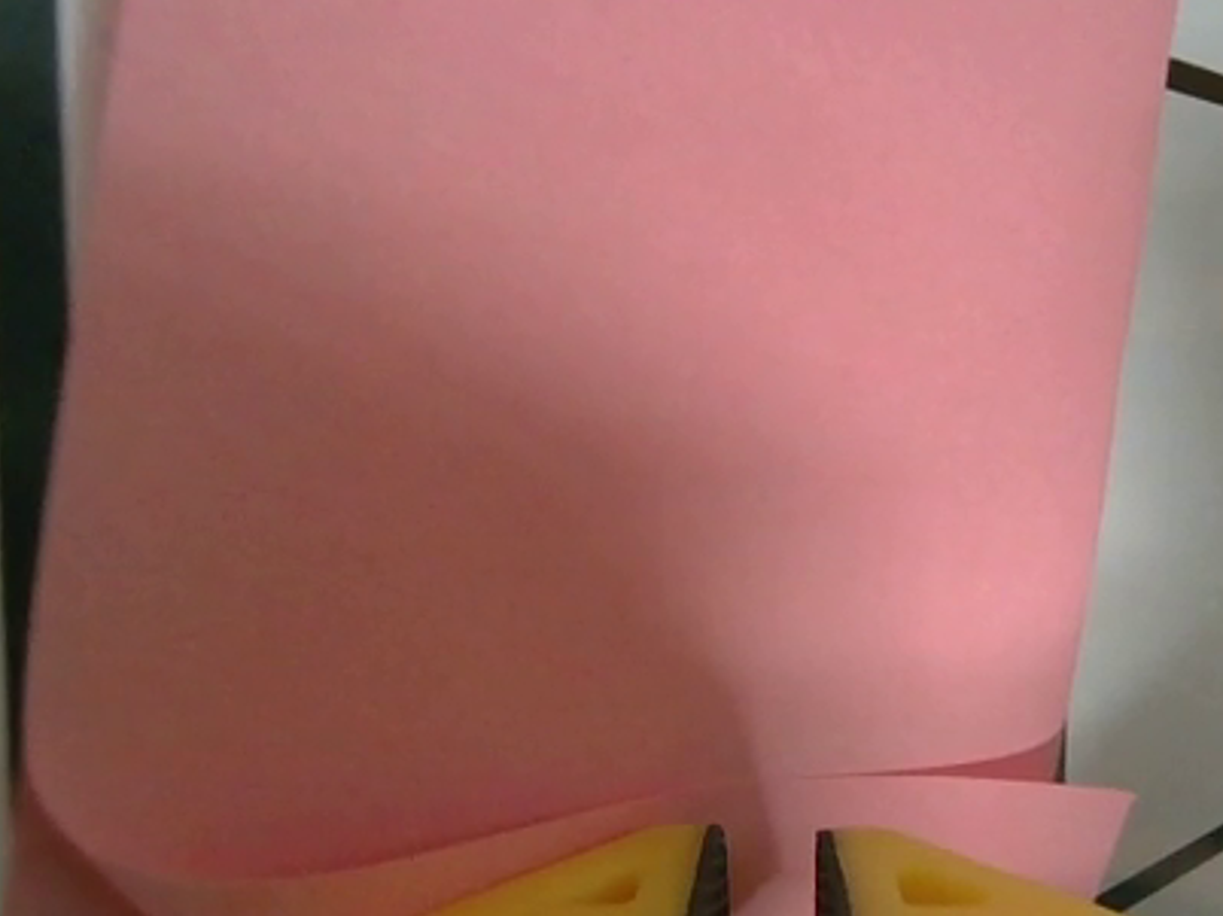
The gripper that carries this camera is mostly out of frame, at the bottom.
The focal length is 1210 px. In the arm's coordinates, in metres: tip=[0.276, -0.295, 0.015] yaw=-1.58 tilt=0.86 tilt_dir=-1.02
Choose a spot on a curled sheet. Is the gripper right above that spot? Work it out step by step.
Curled sheet: at (606, 284)
Spot straight below the gripper: (708, 855)
Offset right in the image ≈ -0.010 m
Offset up in the image ≈ 0.047 m
Image right, in the arm's axes = (cos(yaw), sin(yaw)) = (cos(-1.58), sin(-1.58)) = (-0.009, -1.000)
Image up, in the arm's axes = (-sin(yaw), cos(yaw)) = (1.000, -0.009)
Move = offset right × image right + offset up × image up = -0.010 × (-0.009, -1.000) + 0.047 × (1.000, -0.009) = (0.047, 0.010) m
New position = tip + move = (0.276, -0.295) + (0.047, 0.010) = (0.323, -0.285) m
Distance to move = √(0.047² + 0.010²) = 0.048 m
Lined up (within 0.02 m)? 0.048 ≥ 0.02, so no
